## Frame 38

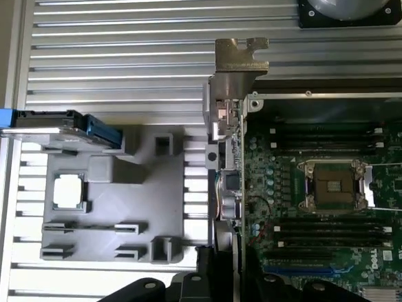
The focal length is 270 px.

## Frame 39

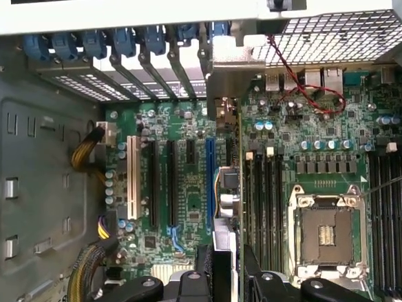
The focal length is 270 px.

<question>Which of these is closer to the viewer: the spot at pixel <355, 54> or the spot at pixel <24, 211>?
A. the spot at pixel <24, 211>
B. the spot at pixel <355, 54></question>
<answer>A. the spot at pixel <24, 211></answer>
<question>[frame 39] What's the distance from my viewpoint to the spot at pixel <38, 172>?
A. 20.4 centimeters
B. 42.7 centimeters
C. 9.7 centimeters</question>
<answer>A. 20.4 centimeters</answer>
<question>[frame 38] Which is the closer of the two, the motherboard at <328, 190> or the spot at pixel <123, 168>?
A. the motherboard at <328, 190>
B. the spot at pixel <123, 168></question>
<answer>B. the spot at pixel <123, 168></answer>
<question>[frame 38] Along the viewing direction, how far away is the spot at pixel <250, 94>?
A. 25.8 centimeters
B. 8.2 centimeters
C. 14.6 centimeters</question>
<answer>A. 25.8 centimeters</answer>
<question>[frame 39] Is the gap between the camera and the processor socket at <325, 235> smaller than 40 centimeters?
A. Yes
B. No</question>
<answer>A. Yes</answer>
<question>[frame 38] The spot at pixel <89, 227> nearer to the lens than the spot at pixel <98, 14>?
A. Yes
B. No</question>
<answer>A. Yes</answer>
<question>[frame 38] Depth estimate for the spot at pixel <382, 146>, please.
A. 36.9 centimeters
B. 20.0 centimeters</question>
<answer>A. 36.9 centimeters</answer>
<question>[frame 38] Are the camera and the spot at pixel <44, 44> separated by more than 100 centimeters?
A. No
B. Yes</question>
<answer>A. No</answer>
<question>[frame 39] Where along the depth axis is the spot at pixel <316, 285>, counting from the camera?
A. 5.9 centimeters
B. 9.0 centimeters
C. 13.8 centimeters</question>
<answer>B. 9.0 centimeters</answer>
